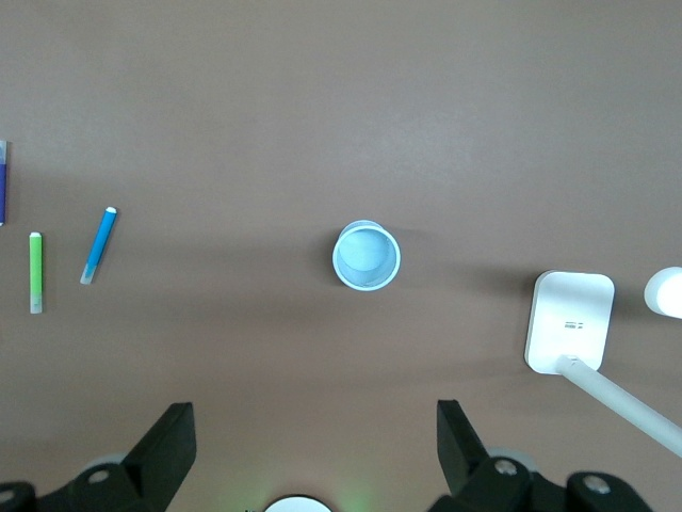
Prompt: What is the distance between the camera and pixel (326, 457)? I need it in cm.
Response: The camera is 71 cm from pixel (326, 457).

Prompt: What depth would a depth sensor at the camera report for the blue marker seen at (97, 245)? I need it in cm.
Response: Looks like 64 cm.

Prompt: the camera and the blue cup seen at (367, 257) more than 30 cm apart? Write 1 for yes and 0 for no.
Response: 1

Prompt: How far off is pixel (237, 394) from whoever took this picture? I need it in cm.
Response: Somewhere near 69 cm.

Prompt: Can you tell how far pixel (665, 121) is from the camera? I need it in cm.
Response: Close to 61 cm.

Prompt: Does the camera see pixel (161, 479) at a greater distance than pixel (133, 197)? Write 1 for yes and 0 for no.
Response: 0

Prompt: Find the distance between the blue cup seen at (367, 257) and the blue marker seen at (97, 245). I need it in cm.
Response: They're about 42 cm apart.

